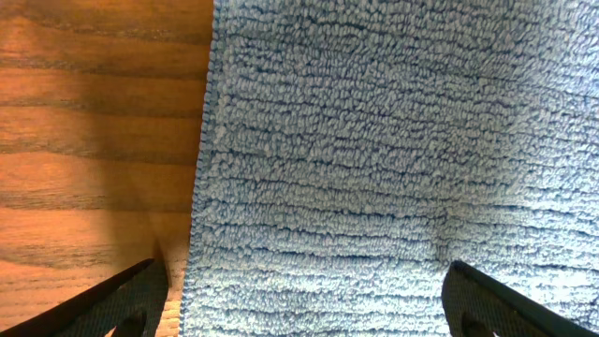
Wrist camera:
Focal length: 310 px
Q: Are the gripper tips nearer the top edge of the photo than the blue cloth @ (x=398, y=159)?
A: No.
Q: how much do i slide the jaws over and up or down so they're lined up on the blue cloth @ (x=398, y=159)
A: 30 millimetres right, 35 millimetres up.
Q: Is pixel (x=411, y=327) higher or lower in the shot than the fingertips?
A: Lower.
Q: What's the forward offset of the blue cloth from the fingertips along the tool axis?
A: 12 millimetres.
